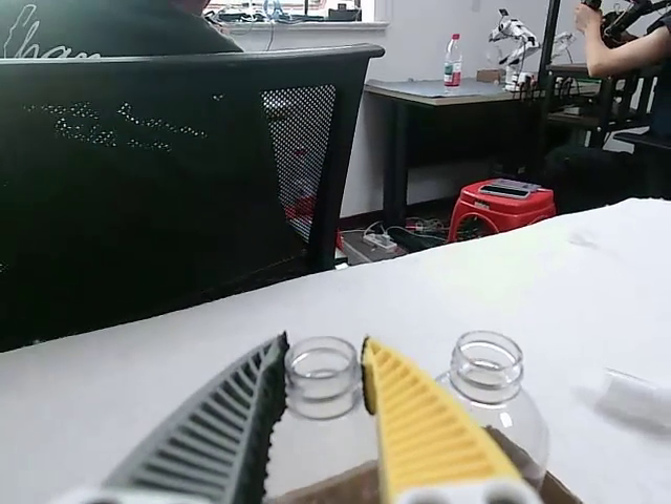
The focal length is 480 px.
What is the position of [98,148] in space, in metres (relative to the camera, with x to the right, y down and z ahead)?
(-0.211, -0.092, 0.447)

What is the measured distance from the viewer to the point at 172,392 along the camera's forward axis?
1.003 ft

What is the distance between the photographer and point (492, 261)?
1.447 feet

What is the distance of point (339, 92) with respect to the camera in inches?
19.95

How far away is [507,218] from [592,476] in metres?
1.289

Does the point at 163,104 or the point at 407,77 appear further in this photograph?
the point at 407,77

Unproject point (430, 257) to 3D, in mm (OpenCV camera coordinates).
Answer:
(100, 10, 448)

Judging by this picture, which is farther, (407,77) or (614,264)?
(407,77)

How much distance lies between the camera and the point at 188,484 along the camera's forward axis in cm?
8.1

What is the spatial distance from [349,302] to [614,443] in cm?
19.7

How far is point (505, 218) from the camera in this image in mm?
1450

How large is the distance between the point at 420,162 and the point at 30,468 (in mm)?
1909

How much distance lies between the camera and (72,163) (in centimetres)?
44.3

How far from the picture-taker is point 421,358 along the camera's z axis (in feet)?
1.081

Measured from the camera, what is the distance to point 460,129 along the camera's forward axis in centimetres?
202.6

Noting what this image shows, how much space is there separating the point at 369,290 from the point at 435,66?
179.3 cm

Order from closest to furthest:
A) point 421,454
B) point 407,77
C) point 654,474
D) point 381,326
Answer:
point 421,454, point 654,474, point 381,326, point 407,77
